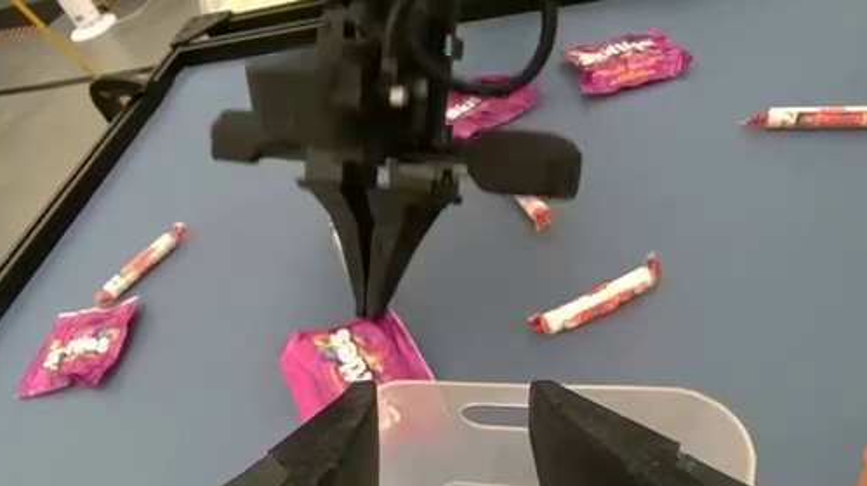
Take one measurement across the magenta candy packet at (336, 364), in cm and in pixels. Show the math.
True span: about 7.5 cm
Endpoints: (286, 381), (412, 340)
Span in the image = sqrt((412 - 286)^2 + (381 - 340)^2) = 133 px
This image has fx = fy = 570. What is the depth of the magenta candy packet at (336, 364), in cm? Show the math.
Depth = focal length * true span / span in the image = 570 * 7.5 / 133 = 32.1 cm
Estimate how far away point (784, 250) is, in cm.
30.2
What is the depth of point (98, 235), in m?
0.492
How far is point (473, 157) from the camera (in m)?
0.238
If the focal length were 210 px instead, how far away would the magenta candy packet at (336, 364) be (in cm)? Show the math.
Depth = focal length * true span / span in the image = 210 * 7.5 / 133 = 11.8 cm
